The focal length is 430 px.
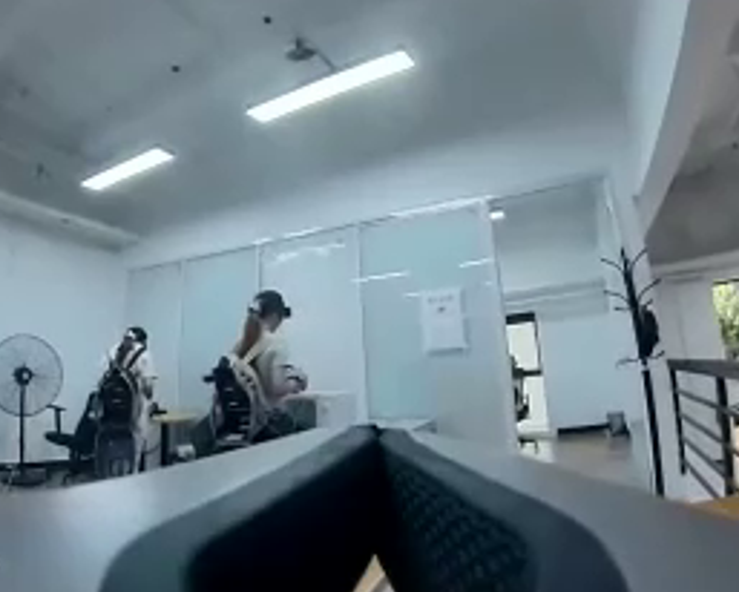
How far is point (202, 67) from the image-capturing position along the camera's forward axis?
347.1 centimetres

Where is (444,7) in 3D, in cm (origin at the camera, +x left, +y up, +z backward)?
(-57.3, 220.8, -284.8)

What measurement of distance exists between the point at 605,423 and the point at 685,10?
5.841 metres

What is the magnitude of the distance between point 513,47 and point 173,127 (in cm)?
362.8

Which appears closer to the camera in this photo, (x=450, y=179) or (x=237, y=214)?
(x=450, y=179)

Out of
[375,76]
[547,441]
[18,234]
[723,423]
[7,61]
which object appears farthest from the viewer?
[547,441]

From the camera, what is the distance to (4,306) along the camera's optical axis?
4.176 m

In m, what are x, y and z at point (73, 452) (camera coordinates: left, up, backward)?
(3.037, -1.709, -4.030)

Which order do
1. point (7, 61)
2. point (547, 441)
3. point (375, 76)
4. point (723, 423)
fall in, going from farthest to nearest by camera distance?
point (547, 441)
point (7, 61)
point (375, 76)
point (723, 423)

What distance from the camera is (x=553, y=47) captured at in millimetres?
3135

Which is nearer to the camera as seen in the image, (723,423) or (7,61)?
(723,423)

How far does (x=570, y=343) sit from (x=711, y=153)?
3.265 m

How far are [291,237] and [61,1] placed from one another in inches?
113.68

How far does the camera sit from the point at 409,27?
120.89 inches

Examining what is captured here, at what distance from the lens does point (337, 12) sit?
2932 millimetres

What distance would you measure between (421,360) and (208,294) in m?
2.485

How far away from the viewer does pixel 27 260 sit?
173.96 inches

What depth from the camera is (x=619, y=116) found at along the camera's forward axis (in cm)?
287.5

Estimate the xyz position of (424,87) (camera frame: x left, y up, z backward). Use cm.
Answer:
(-49.9, 190.0, -365.1)

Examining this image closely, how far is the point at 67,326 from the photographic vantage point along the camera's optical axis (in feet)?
15.633

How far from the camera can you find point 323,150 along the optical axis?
411.1 cm

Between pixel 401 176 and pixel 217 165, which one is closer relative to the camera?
pixel 401 176

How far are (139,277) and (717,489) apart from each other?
19.862ft
